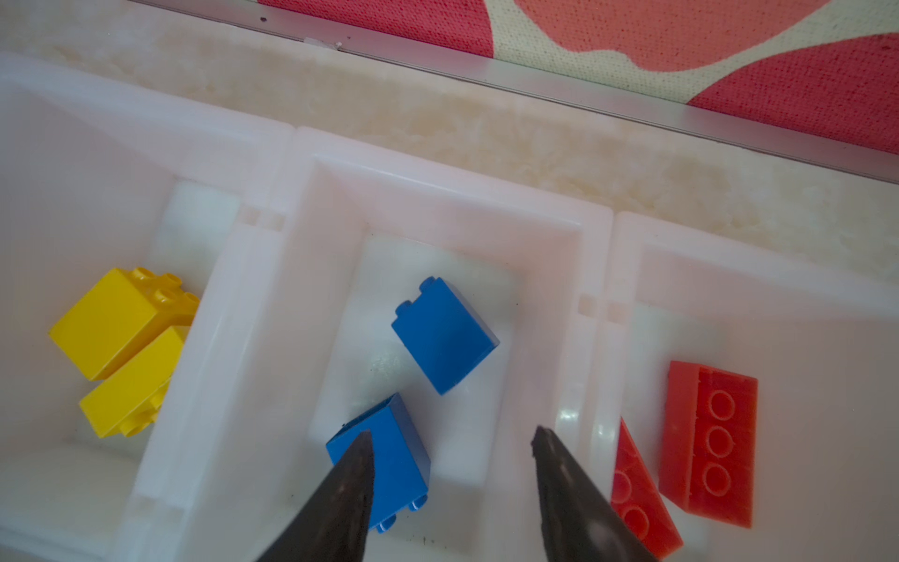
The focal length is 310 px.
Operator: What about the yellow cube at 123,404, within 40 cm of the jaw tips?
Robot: Yes.
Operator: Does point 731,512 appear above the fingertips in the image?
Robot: No.
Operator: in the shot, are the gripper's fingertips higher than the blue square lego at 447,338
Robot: No.
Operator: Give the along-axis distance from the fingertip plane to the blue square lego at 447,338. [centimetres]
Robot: Around 5.6 cm.
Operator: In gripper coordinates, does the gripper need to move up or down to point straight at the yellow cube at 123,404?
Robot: Down.
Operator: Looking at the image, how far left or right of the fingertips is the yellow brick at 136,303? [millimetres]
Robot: Left 148 mm.
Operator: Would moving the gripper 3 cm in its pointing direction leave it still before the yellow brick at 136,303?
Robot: Yes.
